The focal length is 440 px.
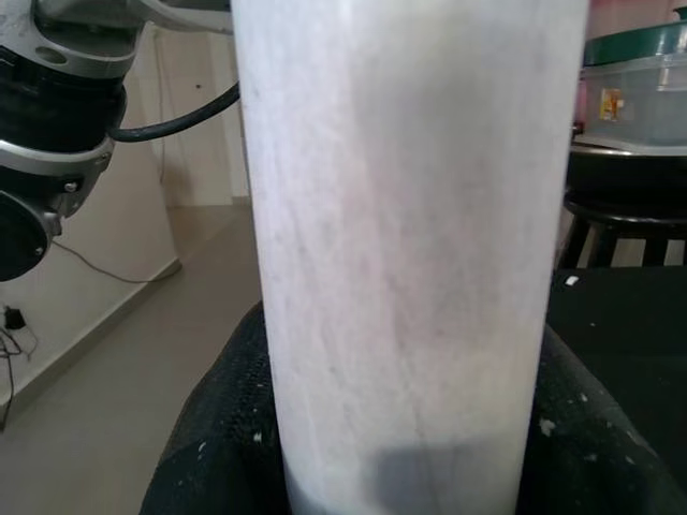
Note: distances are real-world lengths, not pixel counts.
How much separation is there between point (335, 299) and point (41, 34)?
0.204 meters

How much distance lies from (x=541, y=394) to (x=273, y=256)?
0.043 meters

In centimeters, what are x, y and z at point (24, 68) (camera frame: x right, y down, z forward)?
(-13.9, -8.1, 18.6)

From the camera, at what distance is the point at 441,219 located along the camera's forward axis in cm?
4.9

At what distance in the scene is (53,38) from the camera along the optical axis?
0.597 ft

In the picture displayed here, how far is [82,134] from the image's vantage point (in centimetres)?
21.6

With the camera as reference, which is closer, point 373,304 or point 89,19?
point 373,304

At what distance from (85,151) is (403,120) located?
0.749 ft

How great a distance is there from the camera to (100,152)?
228 millimetres

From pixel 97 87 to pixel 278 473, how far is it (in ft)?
0.689

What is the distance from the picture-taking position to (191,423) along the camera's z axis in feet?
0.199

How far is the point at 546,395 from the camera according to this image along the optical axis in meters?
0.062

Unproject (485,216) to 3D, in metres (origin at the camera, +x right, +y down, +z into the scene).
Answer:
(0.016, -0.005, 0.050)

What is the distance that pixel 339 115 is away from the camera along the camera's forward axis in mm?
47

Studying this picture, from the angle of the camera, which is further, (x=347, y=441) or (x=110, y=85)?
(x=110, y=85)

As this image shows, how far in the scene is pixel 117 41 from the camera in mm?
196

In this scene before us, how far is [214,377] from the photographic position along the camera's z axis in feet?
0.220

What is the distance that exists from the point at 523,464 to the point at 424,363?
0.026 meters

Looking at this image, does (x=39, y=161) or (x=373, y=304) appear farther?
(x=39, y=161)

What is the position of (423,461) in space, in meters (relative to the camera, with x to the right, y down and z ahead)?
(0.010, 0.026, 0.054)
